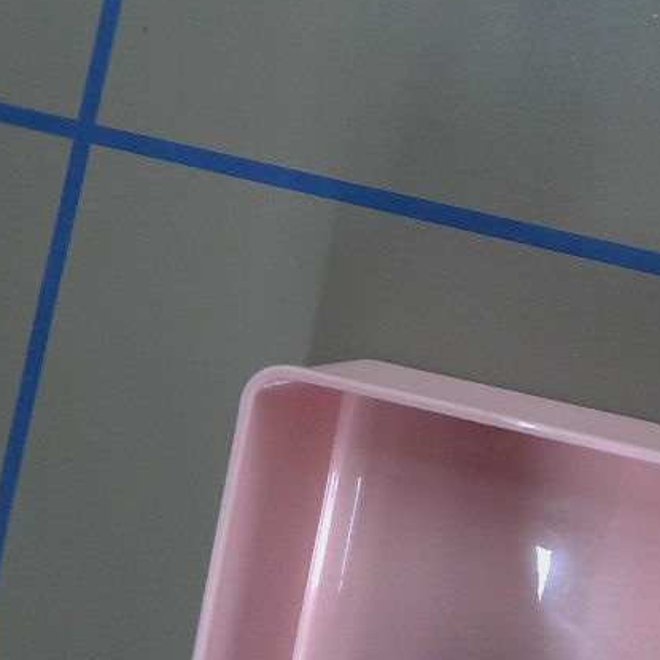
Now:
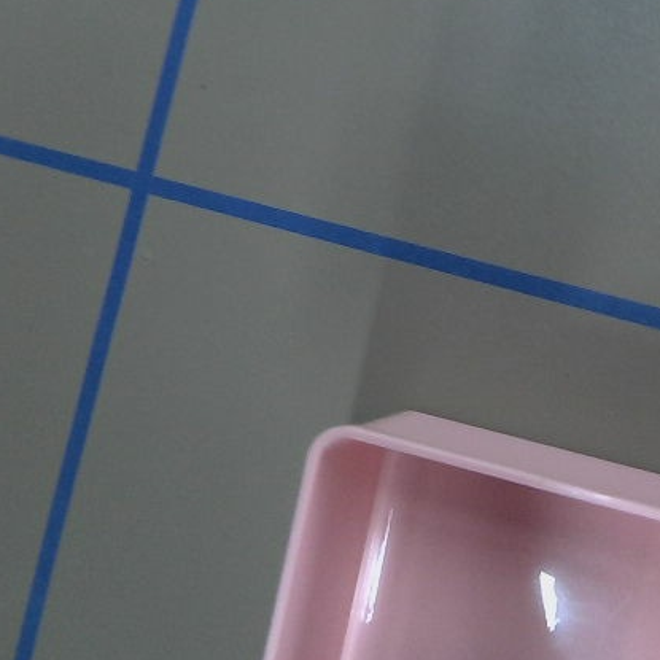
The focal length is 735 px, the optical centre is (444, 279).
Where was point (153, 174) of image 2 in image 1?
[96, 123]
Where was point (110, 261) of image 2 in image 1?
[53, 215]
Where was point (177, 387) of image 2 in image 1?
[127, 343]
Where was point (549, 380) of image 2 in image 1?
[511, 324]
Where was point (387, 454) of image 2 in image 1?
[342, 401]
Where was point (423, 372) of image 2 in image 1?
[381, 320]
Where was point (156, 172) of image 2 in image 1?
[100, 121]
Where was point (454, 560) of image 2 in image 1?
[417, 512]
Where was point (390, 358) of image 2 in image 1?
[346, 306]
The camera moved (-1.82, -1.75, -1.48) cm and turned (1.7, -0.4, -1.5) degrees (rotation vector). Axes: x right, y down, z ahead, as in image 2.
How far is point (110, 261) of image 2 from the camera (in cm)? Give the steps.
Match in image 1: (53, 215)
Lens distortion: small
Without the rotation = (53, 215) rotated by (-1.7, 0.4, 1.5) degrees = (62, 227)
Shift in x = 62 − 110 = -48 px
Pixels from centre = 62 − 444 = -382 px
Depth = (focal length × move right − pixels from centre × move ahead) / shift = (735 × (-1.82) − (-382) × (-1.48)) / (-48) = (-1337.7 − 565.36) / (-48) = -1903.06 / (-48) = 39.6 cm
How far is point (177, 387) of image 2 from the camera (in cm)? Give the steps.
Match in image 1: (127, 343)
Lens distortion: small
Without the rotation = (127, 343) rotated by (-1.7, 0.4, 1.5) degrees = (130, 357)
Shift in x = 130 − 177 = -47 px
Pixels from centre = 130 − 444 = -314 px
Depth = (focal length × move right − pixels from centre × move ahead) / shift = (735 × (-1.82) − (-314) × (-1.48)) / (-47) = (-1337.7 − 464.72) / (-47) = -1802.42 / (-47) = 38.3 cm
